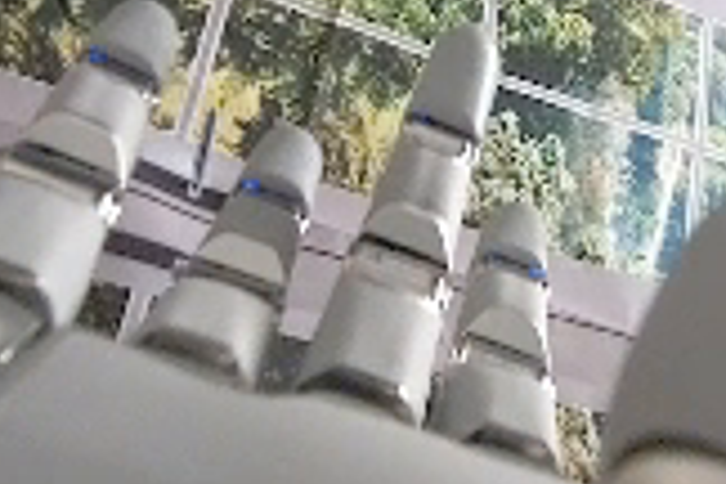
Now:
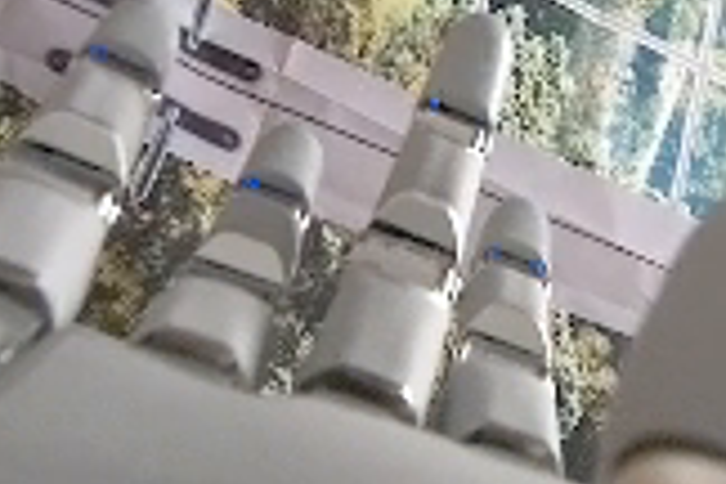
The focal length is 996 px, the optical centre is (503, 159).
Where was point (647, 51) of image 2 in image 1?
[641, 138]
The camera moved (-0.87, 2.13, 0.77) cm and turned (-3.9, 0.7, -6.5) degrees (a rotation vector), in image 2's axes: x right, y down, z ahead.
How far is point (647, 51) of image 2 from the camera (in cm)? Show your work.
Match in image 1: (641, 138)
Lens distortion: small, but non-square pixels can throw off triangulation
Estimated depth ≈ 80.4 cm
